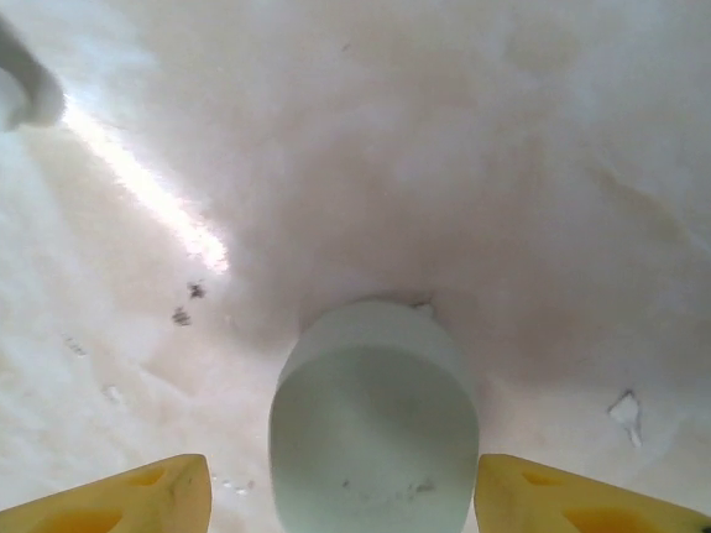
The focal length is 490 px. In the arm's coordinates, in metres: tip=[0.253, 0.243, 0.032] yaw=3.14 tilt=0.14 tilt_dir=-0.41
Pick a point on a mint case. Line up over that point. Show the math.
Mint case: pixel (374, 445)
Spot straight below the gripper: (343, 478)
Error right in the image ≈ 0.006 m
Error up in the image ≈ 0.009 m
Image right, in the arm's axes = (cos(yaw), sin(yaw)) = (cos(3.14), sin(3.14)) = (-1.000, 0.002)
Image up, in the arm's axes = (-sin(yaw), cos(yaw)) = (-0.002, -1.000)
Move = error right × image right + error up × image up = 0.006 × (-1.000, 0.002) + 0.009 × (-0.002, -1.000) = (-0.006, -0.009) m
Goal = tip + move = (0.253, 0.243) + (-0.006, -0.009) = (0.247, 0.234) m
Distance to move = √((-0.006)² + (-0.009)²) = 0.011 m
Lined up to begin with (within 0.02 m)? 0.011 < 0.02, so yes
